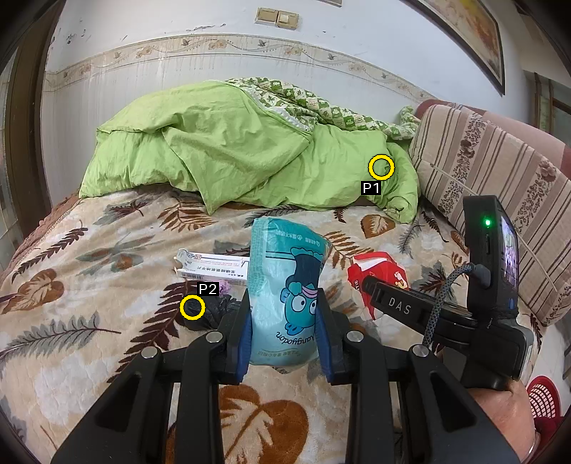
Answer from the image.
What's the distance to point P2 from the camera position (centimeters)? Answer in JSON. {"value_cm": 21.8}
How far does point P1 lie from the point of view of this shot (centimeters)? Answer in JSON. {"value_cm": 61.6}
